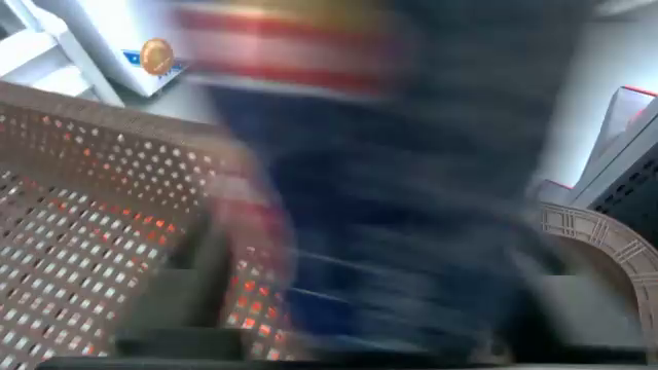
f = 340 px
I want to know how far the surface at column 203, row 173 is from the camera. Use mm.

221 mm.

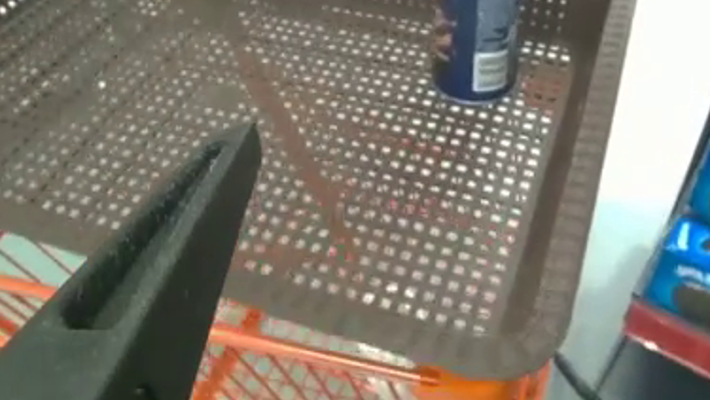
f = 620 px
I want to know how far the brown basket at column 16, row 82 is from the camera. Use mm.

528 mm.

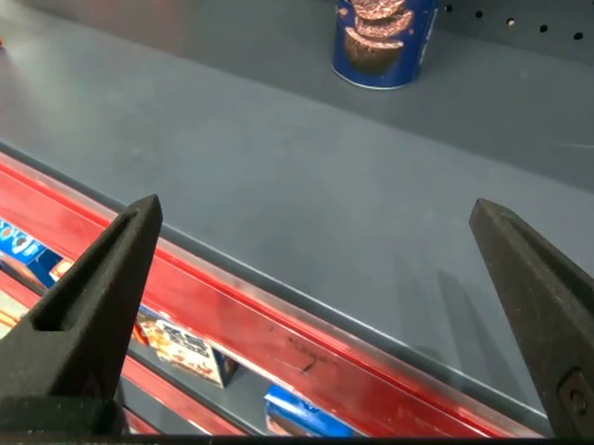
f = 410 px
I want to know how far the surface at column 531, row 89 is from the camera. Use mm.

835 mm.

